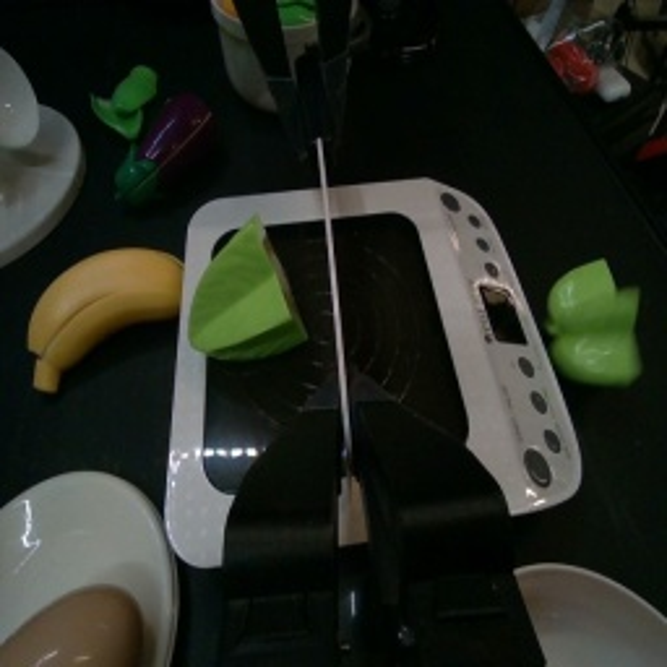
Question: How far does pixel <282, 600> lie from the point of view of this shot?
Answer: Somewhere near 7.0 cm.

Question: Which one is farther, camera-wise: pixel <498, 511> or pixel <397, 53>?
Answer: Pixel <397, 53> is more distant.

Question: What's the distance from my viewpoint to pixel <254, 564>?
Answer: 7.0 cm, roughly.

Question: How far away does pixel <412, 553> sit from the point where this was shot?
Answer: It's roughly 7.1 cm from the lens.

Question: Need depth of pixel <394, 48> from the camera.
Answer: Depth: 38.6 cm.

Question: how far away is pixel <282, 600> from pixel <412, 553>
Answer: Best guess: 2.3 cm.

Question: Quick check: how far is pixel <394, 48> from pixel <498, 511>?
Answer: approx 38.9 cm

